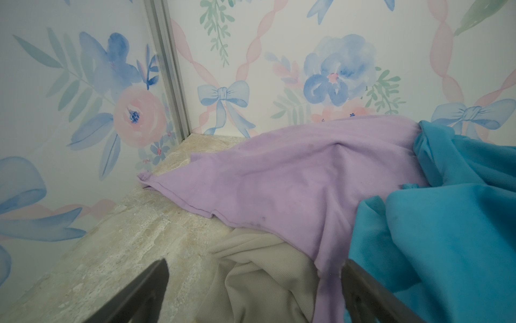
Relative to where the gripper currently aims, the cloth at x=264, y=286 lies 1.1 centimetres right and 7.9 centimetres down.
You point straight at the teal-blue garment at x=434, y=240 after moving 10.4 centimetres right and 0.7 centimetres up.
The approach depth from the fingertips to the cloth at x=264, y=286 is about 4.0 centimetres.
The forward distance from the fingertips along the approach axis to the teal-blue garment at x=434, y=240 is 1.1 centimetres.
